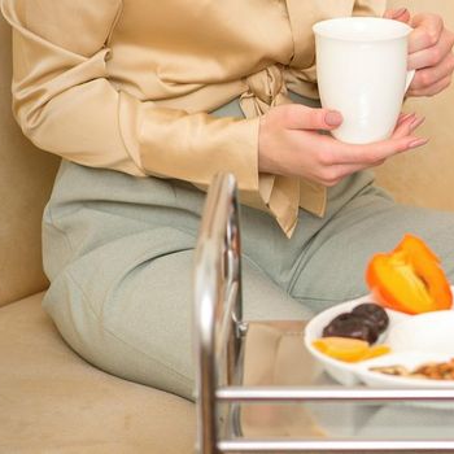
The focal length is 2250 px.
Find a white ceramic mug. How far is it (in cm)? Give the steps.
Location: (362, 74)
Endpoints: (358, 17), (367, 143)
Apparent span = sqrt((367 - 358)^2 + (143 - 17)^2) = 126 px
Physical span ≈ 11.4 cm
Depth = focal length * physical span / apparent span = 2250 * 11.4 / 126 = 203.6 cm
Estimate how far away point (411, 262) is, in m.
1.913
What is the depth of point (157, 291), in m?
2.226
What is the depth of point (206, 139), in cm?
225.5
